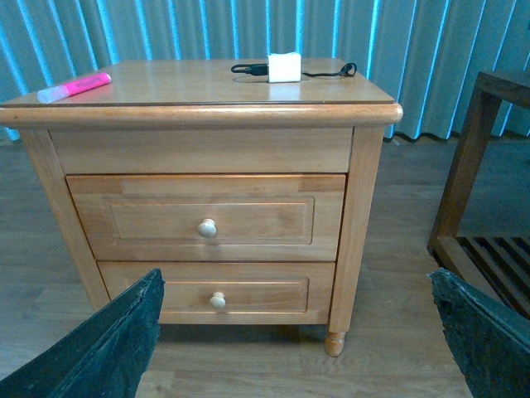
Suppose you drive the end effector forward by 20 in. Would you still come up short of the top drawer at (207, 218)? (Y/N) N
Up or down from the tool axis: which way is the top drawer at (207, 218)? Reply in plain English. To aim directly at the top drawer at (207, 218), the end effector must shift, in its own frame, down.
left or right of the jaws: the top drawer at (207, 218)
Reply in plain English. Relative to the gripper, the top drawer at (207, 218) is on the left.
